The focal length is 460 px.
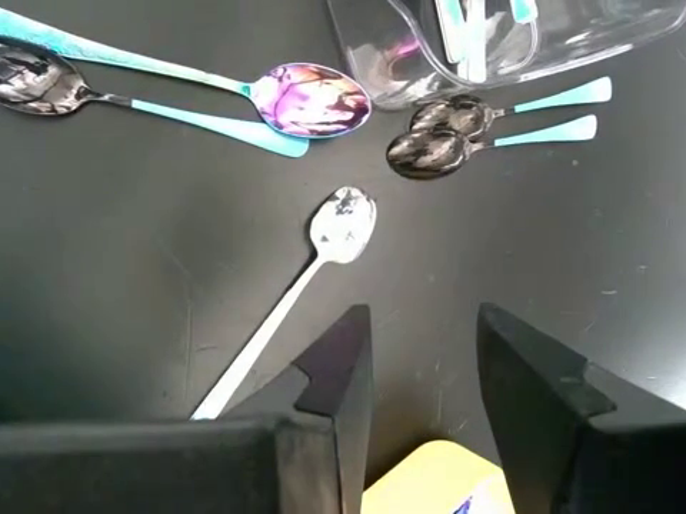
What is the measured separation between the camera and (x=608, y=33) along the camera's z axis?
359 millimetres

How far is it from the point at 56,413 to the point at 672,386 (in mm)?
482

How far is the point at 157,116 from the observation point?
10.69 inches

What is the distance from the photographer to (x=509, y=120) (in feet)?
1.090

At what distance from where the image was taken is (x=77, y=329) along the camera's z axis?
0.269 metres

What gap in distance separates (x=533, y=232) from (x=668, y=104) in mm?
178

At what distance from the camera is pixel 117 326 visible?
274mm

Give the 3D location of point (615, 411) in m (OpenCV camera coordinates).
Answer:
(0.036, 0.020, 0.058)

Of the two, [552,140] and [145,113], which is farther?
[552,140]

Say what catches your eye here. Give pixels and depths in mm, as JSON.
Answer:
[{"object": "silver spoon", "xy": [337, 232], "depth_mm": 302}, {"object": "iridescent spoon", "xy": [309, 97], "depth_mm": 277}]

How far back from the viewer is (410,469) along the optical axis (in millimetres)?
314

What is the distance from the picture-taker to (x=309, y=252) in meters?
0.301

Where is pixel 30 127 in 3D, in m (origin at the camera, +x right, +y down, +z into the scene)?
(-0.164, -0.068, 0.256)

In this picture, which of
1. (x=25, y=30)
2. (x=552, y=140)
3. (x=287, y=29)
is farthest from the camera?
(x=552, y=140)

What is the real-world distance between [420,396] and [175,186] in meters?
0.215

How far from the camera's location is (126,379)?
0.278m

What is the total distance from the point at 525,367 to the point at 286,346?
24.0 cm

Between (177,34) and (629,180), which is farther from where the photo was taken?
(629,180)
